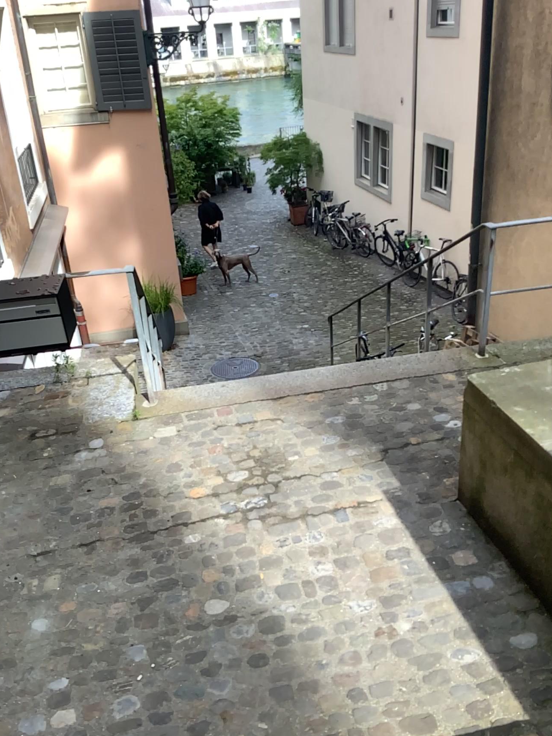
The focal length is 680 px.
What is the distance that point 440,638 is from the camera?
2.55 m

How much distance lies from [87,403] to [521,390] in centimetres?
264

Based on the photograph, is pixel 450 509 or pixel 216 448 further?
pixel 216 448

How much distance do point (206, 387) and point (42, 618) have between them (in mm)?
1915

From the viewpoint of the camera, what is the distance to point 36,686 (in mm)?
2469

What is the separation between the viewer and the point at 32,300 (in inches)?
139

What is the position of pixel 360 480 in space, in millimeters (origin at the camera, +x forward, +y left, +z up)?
(3424, -425, -565)

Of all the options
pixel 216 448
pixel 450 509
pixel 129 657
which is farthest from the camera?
pixel 216 448

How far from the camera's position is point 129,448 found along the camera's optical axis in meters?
3.80

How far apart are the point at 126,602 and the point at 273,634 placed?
63 centimetres

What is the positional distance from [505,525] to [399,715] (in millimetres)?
925

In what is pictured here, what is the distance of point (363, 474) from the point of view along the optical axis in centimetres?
347

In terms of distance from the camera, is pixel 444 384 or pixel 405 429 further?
pixel 444 384

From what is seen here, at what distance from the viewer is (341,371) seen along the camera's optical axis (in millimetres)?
4460

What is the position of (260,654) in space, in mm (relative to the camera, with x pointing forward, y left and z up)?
(2535, 55, -1054)

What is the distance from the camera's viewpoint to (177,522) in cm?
322

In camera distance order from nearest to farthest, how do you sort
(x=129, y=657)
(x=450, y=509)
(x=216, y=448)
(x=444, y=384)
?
(x=129, y=657) < (x=450, y=509) < (x=216, y=448) < (x=444, y=384)

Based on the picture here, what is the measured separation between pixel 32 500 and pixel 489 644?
223 cm

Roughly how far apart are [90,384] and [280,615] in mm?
2341

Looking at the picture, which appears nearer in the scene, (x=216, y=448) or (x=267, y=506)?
(x=267, y=506)

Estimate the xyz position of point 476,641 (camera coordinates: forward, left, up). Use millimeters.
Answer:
(2522, -735, -1002)

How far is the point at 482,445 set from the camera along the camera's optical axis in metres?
2.91

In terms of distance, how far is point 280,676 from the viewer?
96.1 inches
